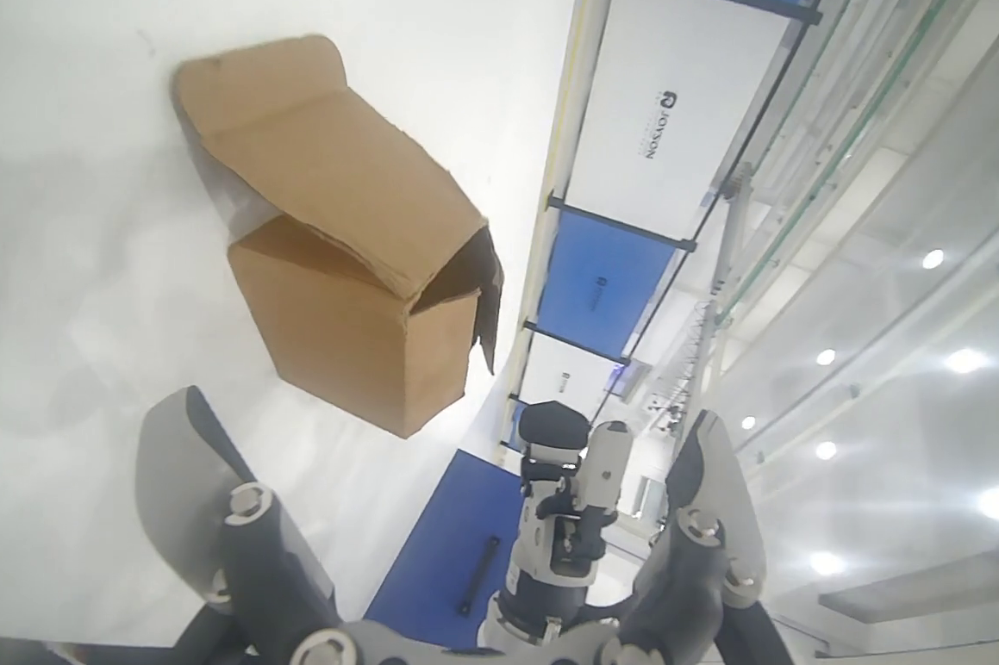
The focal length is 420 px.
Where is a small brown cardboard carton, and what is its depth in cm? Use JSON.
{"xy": [371, 290], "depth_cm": 15.0}
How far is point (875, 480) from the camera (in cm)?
424.0
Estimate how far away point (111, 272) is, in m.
0.125
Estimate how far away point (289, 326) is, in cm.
18.2
